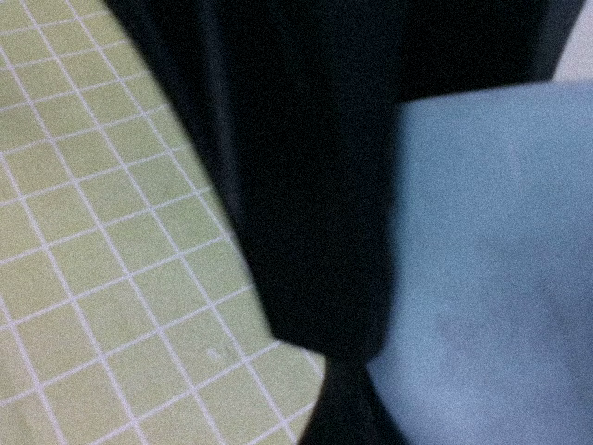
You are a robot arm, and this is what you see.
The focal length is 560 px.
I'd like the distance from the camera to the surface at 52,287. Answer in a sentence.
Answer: The surface at 52,287 sits about 39.9 centimeters away.
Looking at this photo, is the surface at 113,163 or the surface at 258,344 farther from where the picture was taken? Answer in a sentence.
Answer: The surface at 113,163 is the more distant one.
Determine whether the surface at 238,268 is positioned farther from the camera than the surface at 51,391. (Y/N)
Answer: Y
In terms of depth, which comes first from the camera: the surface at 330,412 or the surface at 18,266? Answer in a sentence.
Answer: The surface at 330,412 is closer to the camera.
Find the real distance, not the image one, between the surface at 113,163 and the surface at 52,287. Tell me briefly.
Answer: Straight line: 12.1 centimeters.
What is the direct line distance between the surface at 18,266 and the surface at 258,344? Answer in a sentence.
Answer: They're about 18.2 centimeters apart.
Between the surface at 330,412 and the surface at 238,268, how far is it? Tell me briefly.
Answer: 34.4 centimeters or so.
